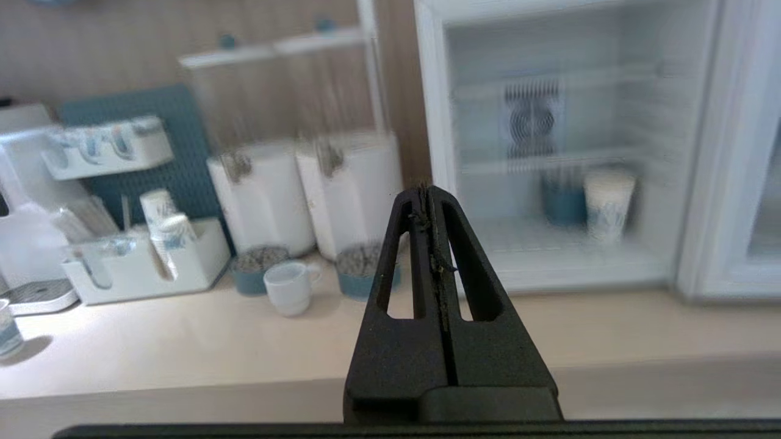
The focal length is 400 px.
| the cup at (286, 288) grip opening (metres) | 0.08 |
| distance the cup at (286, 288) to the door at (742, 183) (metres) | 0.66 |
| the cup at (286, 288) z-depth (metres) | 0.67 |
